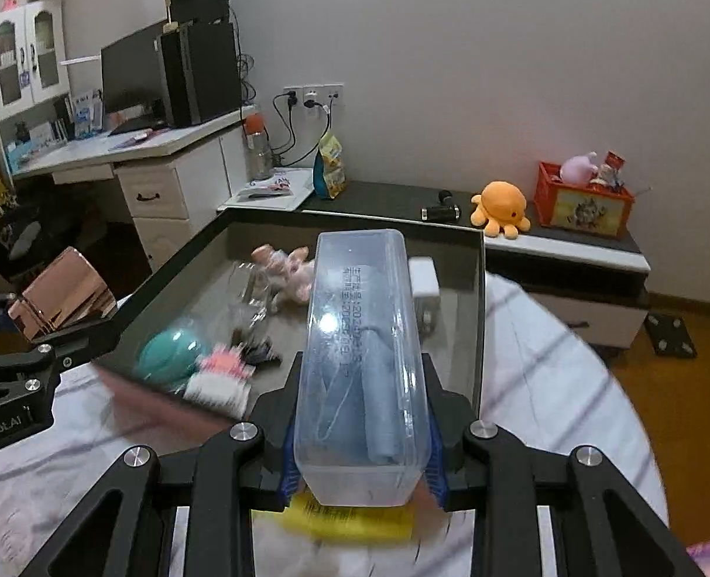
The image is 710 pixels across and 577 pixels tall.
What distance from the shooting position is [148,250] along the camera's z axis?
47.24 inches

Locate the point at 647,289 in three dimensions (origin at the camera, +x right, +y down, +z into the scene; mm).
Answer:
(1323, 23, 1240)

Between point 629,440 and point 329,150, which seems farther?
point 329,150

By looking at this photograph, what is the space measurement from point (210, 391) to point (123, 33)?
199.0 cm

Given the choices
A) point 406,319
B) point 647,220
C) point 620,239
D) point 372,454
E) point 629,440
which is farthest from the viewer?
point 647,220

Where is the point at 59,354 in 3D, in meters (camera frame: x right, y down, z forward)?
(-0.130, 0.031, 0.118)

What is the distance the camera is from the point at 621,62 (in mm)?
795

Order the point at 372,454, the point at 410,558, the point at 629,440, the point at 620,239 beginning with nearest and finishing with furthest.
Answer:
the point at 372,454 → the point at 410,558 → the point at 629,440 → the point at 620,239

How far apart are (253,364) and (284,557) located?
0.485 ft

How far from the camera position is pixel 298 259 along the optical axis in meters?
0.327

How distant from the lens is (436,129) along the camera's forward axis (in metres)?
1.178

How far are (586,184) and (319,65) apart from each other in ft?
3.380

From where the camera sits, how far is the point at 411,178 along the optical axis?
51.81 inches

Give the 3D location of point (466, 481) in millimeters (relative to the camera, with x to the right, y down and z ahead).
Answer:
(23, 41, 66)

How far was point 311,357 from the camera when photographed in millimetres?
100

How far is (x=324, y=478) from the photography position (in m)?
0.085

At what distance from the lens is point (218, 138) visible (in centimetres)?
112.3

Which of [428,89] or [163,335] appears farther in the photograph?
[428,89]

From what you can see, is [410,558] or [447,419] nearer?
[447,419]

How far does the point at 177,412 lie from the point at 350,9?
1.308m

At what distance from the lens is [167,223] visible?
42.95 inches

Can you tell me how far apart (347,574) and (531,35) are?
1.350m

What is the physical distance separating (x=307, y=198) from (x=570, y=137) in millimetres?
986
